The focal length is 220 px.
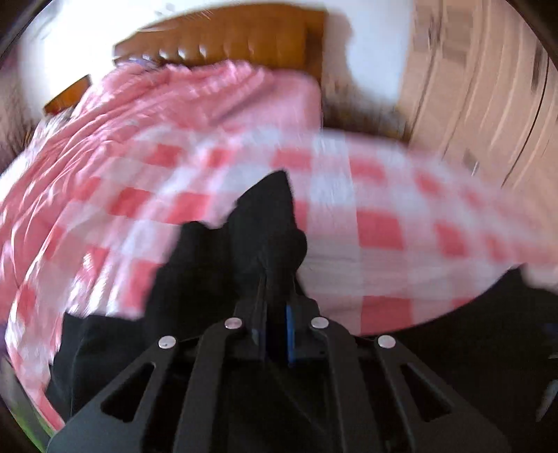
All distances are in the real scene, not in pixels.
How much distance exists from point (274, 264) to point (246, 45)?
4.768ft

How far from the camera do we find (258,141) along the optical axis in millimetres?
329

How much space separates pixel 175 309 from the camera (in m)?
0.140

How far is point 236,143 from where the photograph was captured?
328 millimetres

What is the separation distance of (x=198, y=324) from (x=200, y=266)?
0.172 feet

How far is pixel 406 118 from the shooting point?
110.1 cm

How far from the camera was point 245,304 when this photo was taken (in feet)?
0.311

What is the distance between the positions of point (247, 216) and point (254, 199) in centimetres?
2.0

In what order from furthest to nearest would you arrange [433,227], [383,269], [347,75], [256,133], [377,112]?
[347,75]
[377,112]
[256,133]
[433,227]
[383,269]

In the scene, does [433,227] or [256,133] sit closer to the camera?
[433,227]

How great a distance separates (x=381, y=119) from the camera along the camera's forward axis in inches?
40.83

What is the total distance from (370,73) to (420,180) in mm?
1393

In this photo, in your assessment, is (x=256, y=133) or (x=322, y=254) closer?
(x=322, y=254)

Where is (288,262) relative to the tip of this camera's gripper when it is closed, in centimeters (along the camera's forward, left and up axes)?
(2.0, -0.8, 1.2)

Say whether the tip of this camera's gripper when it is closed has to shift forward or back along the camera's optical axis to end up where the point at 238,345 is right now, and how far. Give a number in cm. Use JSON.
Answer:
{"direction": "back", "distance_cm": 6.0}

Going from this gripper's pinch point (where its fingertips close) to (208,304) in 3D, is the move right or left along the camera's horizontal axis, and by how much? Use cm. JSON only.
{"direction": "left", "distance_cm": 5.3}

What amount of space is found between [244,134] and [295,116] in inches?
14.86

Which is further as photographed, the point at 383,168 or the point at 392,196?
the point at 383,168

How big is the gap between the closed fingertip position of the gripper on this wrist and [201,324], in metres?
0.065

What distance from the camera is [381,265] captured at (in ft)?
0.647

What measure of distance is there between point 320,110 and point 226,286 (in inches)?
38.20

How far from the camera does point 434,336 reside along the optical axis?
0.122 meters

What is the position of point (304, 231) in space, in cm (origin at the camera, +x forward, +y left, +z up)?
(22.4, -2.9, -0.2)

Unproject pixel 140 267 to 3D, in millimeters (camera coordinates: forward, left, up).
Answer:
(194, 148, -41)

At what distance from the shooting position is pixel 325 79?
121.0cm

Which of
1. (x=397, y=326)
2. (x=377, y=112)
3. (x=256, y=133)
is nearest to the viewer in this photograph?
(x=397, y=326)

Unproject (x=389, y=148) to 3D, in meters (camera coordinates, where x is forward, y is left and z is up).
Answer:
(0.330, -0.201, 0.145)
